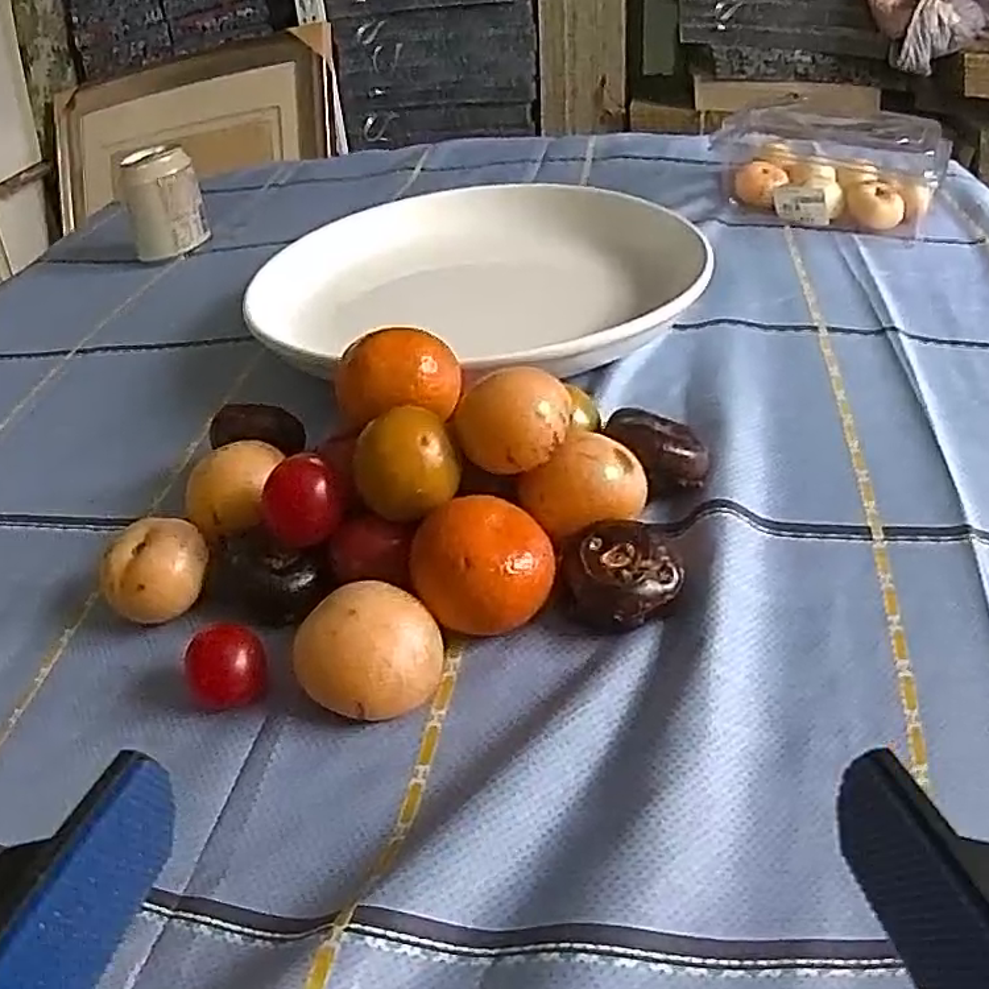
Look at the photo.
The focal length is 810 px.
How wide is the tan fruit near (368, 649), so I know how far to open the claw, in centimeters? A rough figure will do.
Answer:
4 centimeters
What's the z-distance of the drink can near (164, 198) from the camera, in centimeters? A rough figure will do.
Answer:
56 centimeters
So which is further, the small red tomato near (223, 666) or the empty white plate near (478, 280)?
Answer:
the empty white plate
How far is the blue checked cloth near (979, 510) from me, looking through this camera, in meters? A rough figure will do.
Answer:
0.29 meters
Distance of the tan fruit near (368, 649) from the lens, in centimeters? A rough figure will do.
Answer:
24 centimeters
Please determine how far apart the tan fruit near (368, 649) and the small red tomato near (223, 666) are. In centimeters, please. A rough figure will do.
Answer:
5 centimeters
